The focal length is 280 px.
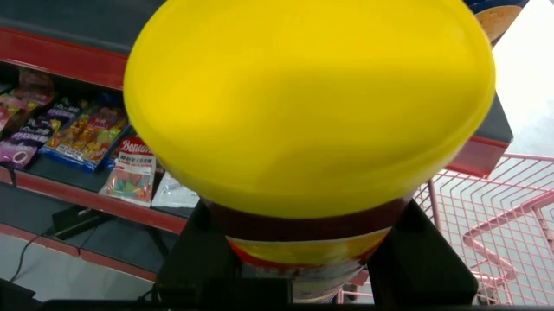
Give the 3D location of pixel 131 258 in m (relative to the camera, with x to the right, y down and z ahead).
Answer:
(-0.484, 0.344, 0.963)

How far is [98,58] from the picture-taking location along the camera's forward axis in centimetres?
31.7

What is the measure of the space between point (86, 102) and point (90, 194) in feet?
1.022

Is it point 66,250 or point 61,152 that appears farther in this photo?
point 66,250

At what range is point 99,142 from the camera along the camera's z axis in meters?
0.718

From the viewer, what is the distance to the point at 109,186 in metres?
0.666

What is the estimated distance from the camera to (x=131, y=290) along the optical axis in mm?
976

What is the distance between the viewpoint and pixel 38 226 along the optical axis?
39.16 inches

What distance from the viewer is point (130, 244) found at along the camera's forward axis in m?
0.990

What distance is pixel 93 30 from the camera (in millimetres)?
337

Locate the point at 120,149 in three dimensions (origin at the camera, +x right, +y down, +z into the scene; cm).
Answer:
(-37.8, -1.8, 70.0)

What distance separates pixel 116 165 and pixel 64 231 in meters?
0.513

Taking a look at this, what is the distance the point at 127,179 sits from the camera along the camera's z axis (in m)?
0.669

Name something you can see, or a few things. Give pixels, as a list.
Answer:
- pink wire cart [502,225]

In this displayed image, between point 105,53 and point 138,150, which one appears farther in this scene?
point 138,150

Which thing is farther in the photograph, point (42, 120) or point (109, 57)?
point (42, 120)

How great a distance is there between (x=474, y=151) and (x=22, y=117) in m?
1.014

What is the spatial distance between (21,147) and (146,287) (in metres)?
0.585
